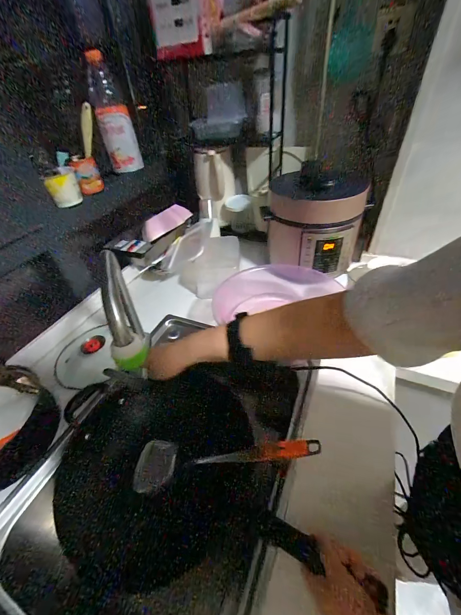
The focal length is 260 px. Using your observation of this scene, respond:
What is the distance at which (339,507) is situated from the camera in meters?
0.43

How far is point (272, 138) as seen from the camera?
0.84m

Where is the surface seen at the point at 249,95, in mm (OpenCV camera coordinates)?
(48, -544, 674)

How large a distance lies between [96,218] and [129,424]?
63.1cm

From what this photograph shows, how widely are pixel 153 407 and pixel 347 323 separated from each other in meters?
0.44

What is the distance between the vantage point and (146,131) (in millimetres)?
839

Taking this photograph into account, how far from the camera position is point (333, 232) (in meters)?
0.68

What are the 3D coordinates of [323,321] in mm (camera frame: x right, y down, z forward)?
(110, 17, 311)

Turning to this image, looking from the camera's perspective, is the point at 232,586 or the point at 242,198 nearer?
the point at 232,586

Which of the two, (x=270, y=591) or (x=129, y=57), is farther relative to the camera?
(x=129, y=57)

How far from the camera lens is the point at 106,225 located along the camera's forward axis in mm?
843

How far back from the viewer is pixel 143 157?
857 millimetres

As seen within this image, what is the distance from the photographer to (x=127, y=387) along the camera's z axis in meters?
0.57

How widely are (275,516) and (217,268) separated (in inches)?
24.25

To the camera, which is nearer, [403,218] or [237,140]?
[403,218]

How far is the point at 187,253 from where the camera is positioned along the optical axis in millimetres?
843

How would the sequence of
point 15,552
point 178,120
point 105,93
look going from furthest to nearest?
point 178,120 > point 105,93 > point 15,552

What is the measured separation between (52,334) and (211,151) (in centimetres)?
73.1

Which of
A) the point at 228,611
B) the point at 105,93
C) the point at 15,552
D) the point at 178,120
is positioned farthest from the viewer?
the point at 178,120

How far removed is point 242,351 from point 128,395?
0.34 metres

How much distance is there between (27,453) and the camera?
473 millimetres

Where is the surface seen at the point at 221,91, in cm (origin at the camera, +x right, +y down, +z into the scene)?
(-2.2, -54.8, 66.5)

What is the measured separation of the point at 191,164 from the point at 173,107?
181mm
